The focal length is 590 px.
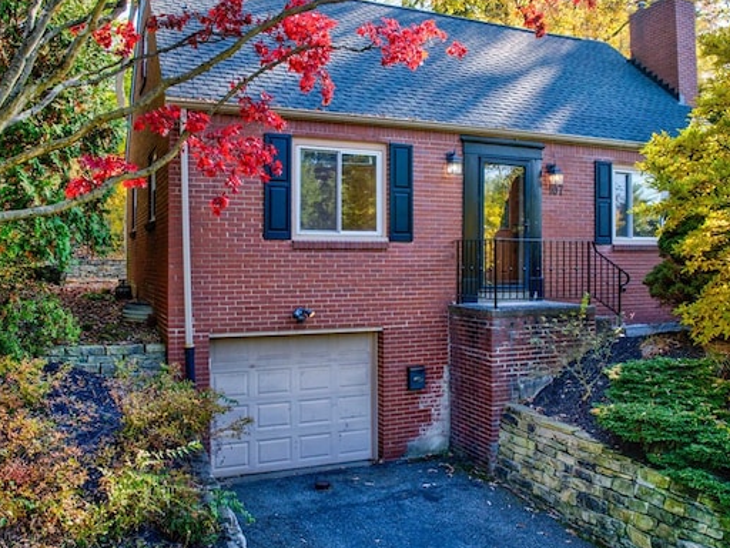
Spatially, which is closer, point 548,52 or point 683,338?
point 683,338

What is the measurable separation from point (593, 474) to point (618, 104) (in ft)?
23.2

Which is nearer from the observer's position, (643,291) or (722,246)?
(722,246)

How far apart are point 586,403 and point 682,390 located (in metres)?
1.09

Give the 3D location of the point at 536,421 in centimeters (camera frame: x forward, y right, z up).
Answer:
(703, 200, -172)

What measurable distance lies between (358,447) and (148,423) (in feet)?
13.0

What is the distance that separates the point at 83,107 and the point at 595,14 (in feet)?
54.4

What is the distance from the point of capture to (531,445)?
7.06 meters

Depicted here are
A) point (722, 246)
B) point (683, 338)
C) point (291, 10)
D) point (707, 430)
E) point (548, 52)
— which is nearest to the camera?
point (291, 10)

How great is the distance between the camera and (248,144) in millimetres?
5342

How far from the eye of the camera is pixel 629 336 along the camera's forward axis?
864cm

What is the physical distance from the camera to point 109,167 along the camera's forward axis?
4887 millimetres

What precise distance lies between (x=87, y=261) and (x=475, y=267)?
33.1 feet

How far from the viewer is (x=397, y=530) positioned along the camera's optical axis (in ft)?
20.0

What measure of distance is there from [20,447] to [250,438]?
376 cm

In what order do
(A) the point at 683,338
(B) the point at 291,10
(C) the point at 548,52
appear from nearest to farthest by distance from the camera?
(B) the point at 291,10
(A) the point at 683,338
(C) the point at 548,52

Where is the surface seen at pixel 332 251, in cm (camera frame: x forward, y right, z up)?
(762, -42, 29)

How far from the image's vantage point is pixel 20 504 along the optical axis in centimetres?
345

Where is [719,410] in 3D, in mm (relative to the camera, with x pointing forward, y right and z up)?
(5863, 3400, -1301)

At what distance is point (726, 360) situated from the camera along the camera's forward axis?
6.98m

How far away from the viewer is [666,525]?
5.39 m

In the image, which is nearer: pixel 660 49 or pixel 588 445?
pixel 588 445

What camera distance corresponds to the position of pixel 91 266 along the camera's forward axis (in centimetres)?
1408
